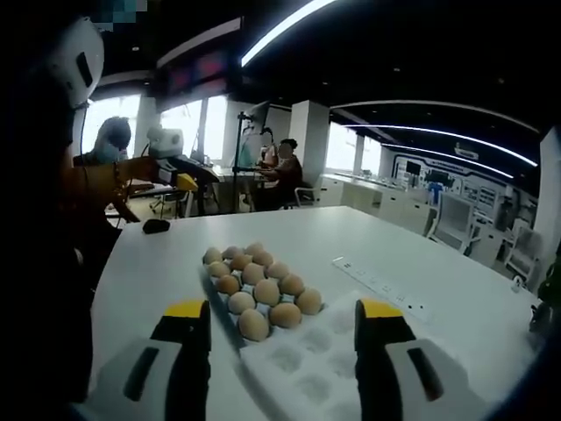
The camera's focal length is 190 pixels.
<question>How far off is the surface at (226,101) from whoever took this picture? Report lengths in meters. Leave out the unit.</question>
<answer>3.78</answer>
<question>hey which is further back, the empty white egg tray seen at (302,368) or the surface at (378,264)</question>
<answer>surface at (378,264)</answer>
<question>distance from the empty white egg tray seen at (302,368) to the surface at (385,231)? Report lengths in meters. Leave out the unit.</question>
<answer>0.74</answer>
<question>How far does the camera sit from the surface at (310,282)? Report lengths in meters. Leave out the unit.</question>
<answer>0.37</answer>
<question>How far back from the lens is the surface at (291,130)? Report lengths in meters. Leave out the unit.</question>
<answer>4.32</answer>
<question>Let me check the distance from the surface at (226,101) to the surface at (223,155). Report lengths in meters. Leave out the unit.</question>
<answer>1.43</answer>
